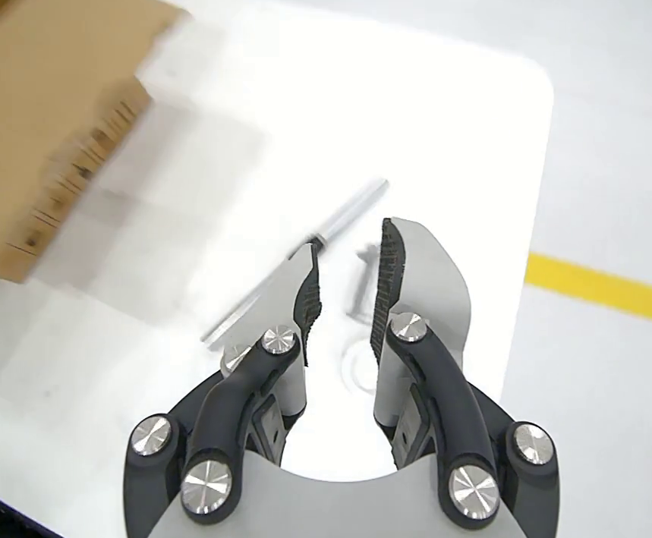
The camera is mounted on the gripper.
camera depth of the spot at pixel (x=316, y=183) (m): 0.384
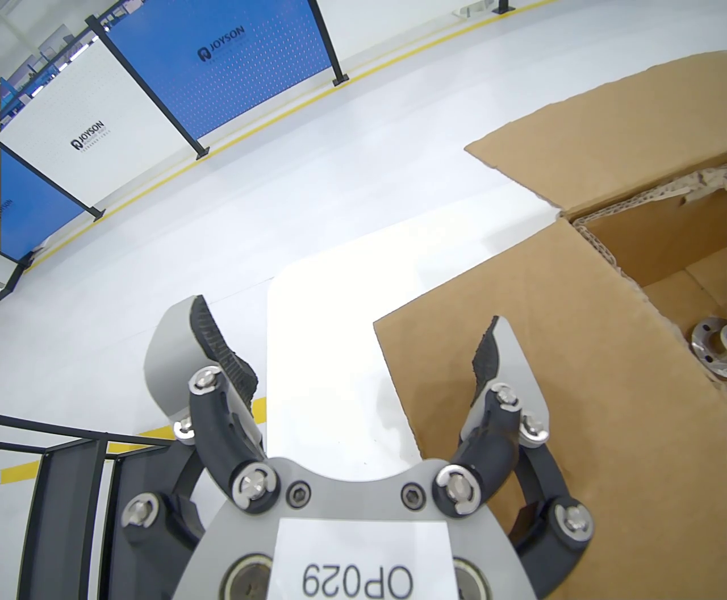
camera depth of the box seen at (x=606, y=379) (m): 0.090
